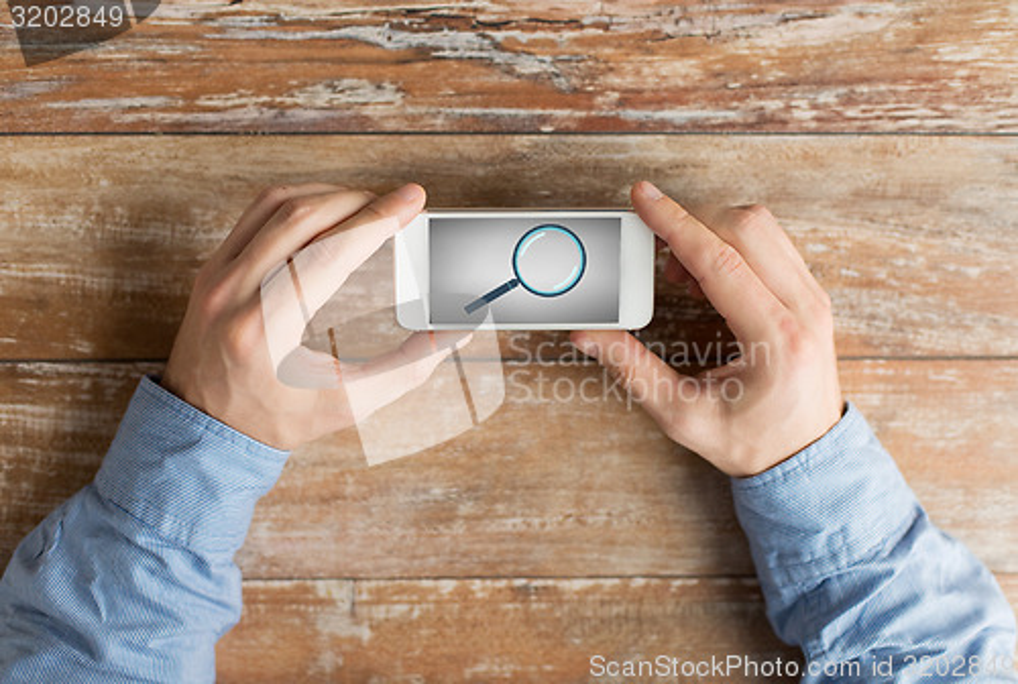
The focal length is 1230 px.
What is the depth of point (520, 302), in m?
0.597
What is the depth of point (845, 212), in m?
0.641
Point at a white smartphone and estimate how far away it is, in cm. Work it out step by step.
Location: (524, 269)
Edges: (396, 271), (652, 269)
Size in pixels = √((652 - 396)² + (271 - 269)²) = 256 px
Real size ≈ 12.5 cm
Depth = focal length · real size / size in pixels = 1230 · 12.5 / 256 = 60.1 cm
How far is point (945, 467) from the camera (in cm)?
65.1
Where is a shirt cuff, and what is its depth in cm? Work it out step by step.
Location: (186, 471)
Edges: (119, 432), (253, 511)
Size in pixels = √((253 - 119)² + (511 - 432)²) = 156 px
Real size ≈ 7.5 cm
Depth = focal length · real size / size in pixels = 1230 · 7.5 / 156 = 59.1 cm
